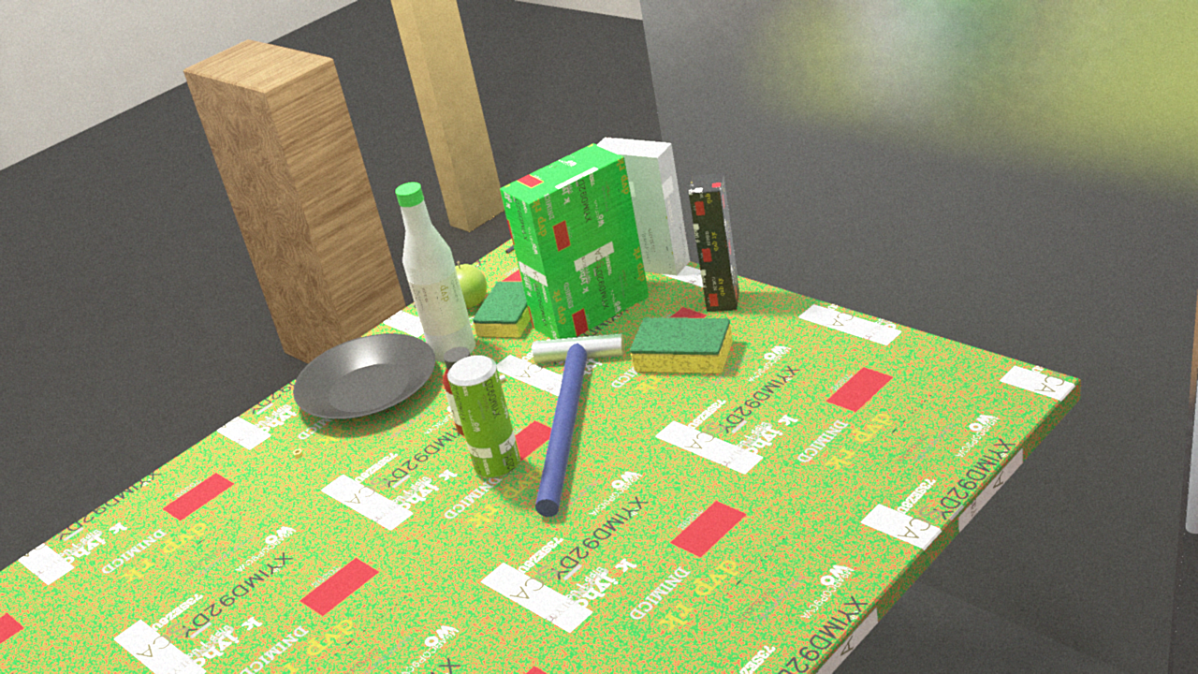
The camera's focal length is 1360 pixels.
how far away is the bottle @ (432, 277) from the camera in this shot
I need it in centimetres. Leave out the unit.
165
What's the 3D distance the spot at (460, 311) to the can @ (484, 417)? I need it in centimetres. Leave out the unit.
27
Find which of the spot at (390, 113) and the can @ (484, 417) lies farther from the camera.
spot at (390, 113)
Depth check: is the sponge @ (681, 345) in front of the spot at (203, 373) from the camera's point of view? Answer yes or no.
Yes.
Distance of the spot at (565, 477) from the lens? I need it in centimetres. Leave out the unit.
148
